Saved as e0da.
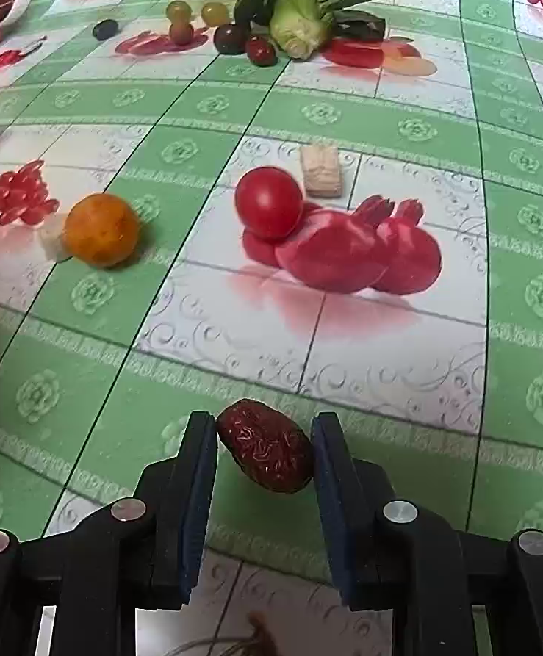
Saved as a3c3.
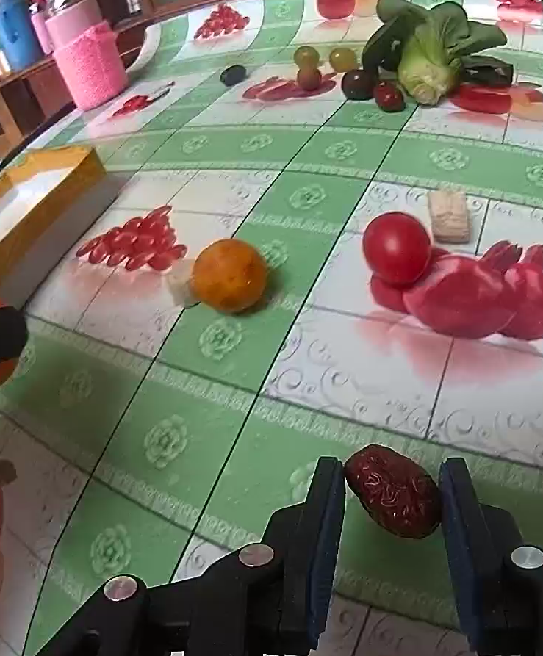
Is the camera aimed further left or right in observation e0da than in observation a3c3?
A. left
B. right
B. right

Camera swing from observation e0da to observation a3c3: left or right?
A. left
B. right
A. left

